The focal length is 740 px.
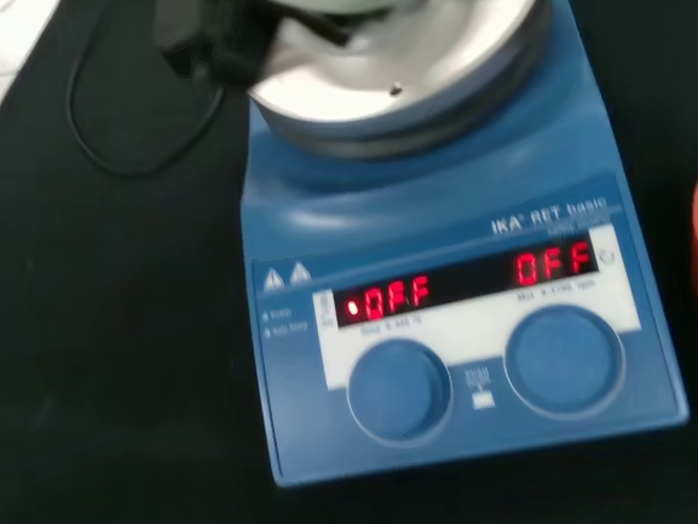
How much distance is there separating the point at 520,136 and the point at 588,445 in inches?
4.91

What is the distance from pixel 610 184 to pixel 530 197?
29mm

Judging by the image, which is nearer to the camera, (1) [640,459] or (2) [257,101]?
(1) [640,459]

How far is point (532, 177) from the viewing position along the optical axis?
29.3 cm

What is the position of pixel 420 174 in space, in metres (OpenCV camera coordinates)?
(0.030, -0.037, 0.312)

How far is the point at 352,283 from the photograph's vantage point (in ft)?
1.007

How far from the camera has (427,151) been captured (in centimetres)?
31.4

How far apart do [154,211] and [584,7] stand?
0.266 m

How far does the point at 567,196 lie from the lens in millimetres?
284

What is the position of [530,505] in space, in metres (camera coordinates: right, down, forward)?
(0.069, 0.092, 0.283)

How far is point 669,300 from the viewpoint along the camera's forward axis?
30.5cm

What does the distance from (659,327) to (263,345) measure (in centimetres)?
15.4

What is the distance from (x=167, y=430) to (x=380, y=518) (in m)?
0.116

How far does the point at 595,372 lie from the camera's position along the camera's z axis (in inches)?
10.30

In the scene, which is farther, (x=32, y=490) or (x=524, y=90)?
(x=32, y=490)

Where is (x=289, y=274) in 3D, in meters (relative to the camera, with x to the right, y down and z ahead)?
(-0.026, 0.005, 0.318)

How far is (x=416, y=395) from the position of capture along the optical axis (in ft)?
0.922

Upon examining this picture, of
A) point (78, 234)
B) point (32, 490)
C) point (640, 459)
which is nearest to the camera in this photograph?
point (640, 459)

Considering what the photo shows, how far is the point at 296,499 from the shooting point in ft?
1.036

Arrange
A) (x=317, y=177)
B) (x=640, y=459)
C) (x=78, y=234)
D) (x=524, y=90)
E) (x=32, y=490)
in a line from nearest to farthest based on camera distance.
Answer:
(x=640, y=459), (x=524, y=90), (x=317, y=177), (x=32, y=490), (x=78, y=234)

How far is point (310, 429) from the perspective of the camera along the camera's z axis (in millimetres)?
297

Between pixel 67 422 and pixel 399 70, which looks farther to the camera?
pixel 67 422

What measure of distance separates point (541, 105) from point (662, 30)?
0.394ft
